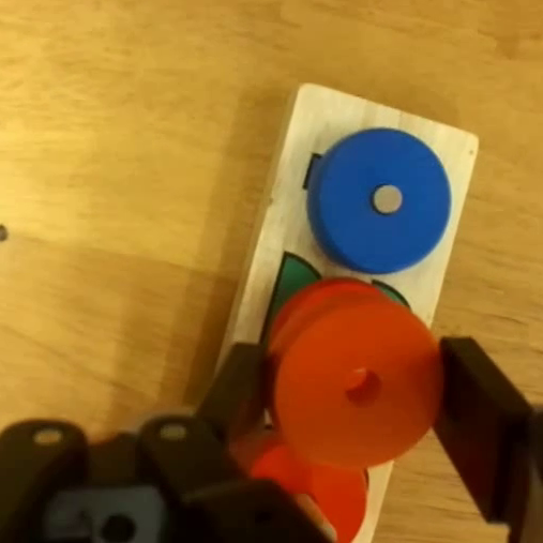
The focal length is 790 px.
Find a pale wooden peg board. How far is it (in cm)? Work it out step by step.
Location: (329, 115)
Endpoints: (259, 218), (444, 272)
Span in pixels = √((444 - 259)² + (272 - 218)²) = 193 px
Real span ≈ 5.3 cm
Depth = focal length × real span / span in pixels = 790 × 5.3 / 193 = 21.7 cm
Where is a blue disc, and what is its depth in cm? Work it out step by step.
Location: (372, 240)
Endpoints: (379, 129), (379, 273)
Span in pixels = 273 - 129 = 144 px
Real span ≈ 3.7 cm
Depth = focal length × real span / span in pixels = 790 × 3.7 / 144 = 20.3 cm
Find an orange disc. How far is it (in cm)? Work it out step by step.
Location: (358, 358)
Endpoints: (355, 300), (360, 468)
Span in pixels = √((360 - 355)² + (468 - 300)²) = 168 px
Real span ≈ 3.4 cm
Depth = focal length × real span / span in pixels = 790 × 3.4 / 168 = 16.0 cm
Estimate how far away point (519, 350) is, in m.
0.234
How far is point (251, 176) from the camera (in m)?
0.218
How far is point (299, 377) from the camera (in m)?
0.155
